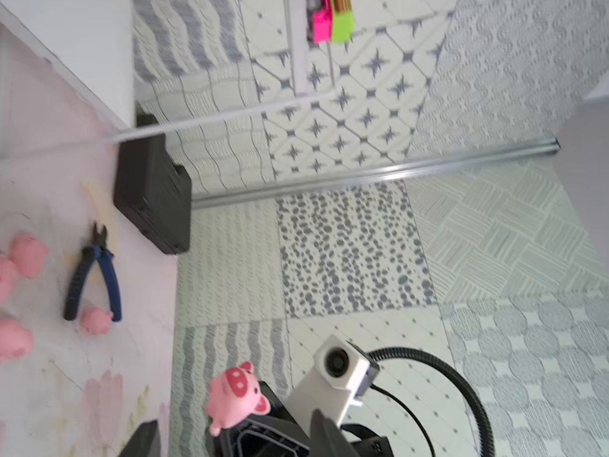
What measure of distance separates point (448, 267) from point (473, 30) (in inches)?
17.71

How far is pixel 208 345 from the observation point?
82.7 centimetres

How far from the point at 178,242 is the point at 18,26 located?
20.85 inches

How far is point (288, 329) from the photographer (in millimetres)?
834

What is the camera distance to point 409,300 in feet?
2.776

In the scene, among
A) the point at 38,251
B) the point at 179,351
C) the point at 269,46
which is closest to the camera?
the point at 38,251

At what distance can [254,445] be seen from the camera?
0.235 meters

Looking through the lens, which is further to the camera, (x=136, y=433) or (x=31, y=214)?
(x=31, y=214)

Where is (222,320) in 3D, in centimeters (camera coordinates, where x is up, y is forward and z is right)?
(-22.0, 85.1, -21.1)

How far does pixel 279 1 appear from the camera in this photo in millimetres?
560

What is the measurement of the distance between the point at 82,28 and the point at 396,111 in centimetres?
68.7

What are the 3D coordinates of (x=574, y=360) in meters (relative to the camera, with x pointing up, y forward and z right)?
(-0.244, 0.782, 0.512)

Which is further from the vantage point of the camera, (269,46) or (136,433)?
(269,46)

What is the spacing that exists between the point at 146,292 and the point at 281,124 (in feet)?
1.482

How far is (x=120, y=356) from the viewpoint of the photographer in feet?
1.661

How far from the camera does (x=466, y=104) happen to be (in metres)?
0.840

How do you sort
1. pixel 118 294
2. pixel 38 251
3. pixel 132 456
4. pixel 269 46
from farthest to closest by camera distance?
pixel 269 46, pixel 118 294, pixel 38 251, pixel 132 456

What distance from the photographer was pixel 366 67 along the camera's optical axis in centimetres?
70.5

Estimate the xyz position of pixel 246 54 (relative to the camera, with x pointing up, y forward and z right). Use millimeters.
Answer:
(292, 628, -108)

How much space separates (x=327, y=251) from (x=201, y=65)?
50.3 centimetres

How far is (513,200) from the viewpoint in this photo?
93.6 cm

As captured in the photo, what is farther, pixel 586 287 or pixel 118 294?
pixel 586 287

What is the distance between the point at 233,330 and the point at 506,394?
22.68 inches
